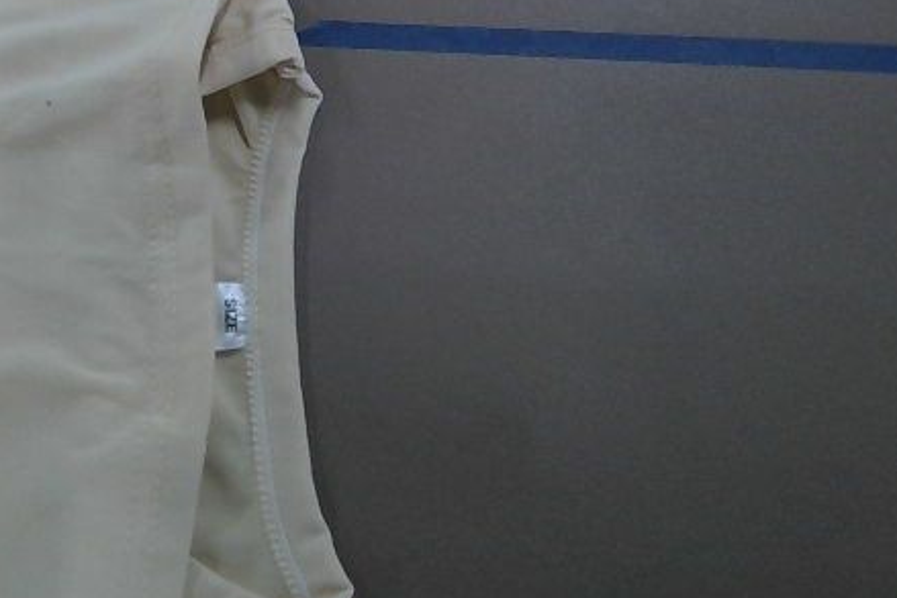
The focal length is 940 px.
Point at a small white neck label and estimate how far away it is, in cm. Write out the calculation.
Position in the image: (231, 299)
Endpoints: (231, 282), (231, 350)
Size in pixels = 350 - 282 = 68 px
Real size: about 2.0 cm
Depth = focal length * real size / size in pixels = 940 * 2.0 / 68 = 27.6 cm
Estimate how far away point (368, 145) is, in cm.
30.6
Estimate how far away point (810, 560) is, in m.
0.26
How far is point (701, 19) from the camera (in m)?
0.31
